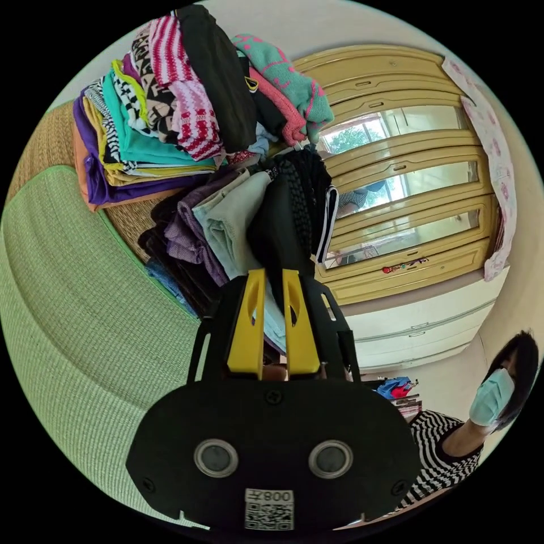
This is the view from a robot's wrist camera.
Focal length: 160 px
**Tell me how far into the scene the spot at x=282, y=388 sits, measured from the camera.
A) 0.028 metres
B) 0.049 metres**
B

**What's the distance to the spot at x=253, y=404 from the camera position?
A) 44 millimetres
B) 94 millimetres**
A

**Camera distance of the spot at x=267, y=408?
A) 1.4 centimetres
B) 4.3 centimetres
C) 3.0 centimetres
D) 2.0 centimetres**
B

